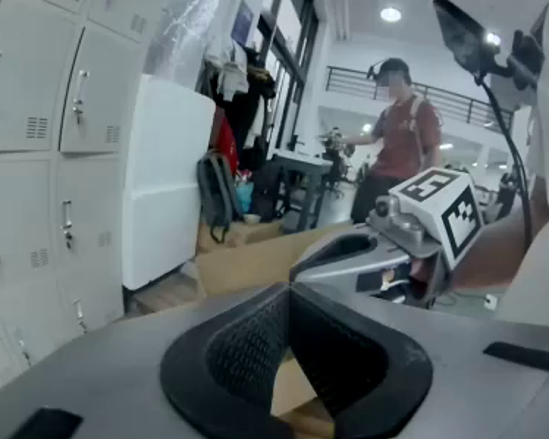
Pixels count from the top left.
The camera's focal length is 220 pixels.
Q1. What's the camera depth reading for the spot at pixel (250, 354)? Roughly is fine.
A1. about 8cm

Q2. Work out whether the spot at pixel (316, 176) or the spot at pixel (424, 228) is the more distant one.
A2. the spot at pixel (316, 176)

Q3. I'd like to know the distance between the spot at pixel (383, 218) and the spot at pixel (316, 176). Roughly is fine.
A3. about 149cm

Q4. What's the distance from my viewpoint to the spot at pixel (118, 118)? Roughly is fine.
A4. about 72cm

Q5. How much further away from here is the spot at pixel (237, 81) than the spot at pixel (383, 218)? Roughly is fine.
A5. about 140cm

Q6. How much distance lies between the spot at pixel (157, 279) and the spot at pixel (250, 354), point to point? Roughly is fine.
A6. about 142cm

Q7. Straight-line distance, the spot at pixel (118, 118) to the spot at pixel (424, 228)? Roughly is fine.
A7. about 102cm

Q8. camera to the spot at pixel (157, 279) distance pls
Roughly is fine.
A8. about 128cm

